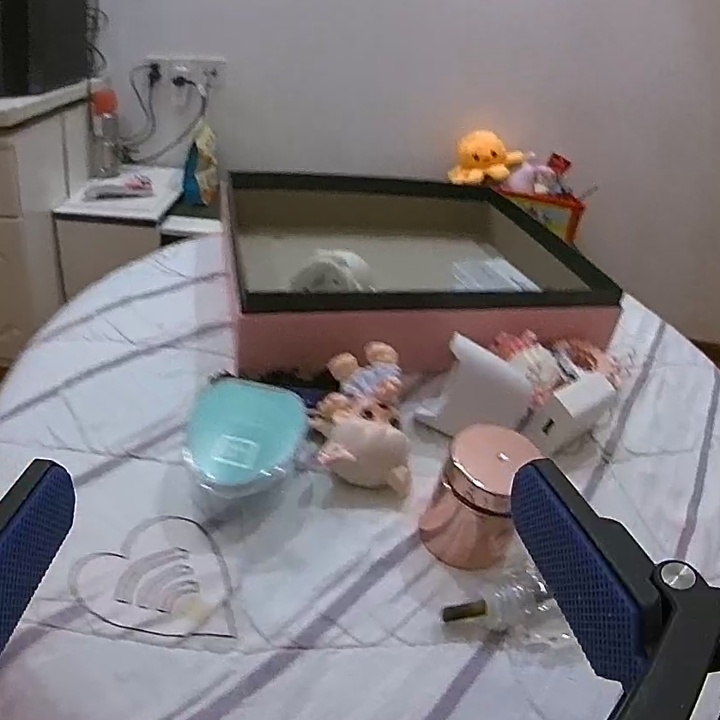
**If the camera panned left, would the teal round compact's distance from the centre of the view grow?
[a] yes [b] no**
[b] no

**If the teal round compact were knocked straight sideways toward the closer of the photo's left and right edges, which edge would it head for, right or left?
[a] right [b] left**
[b] left

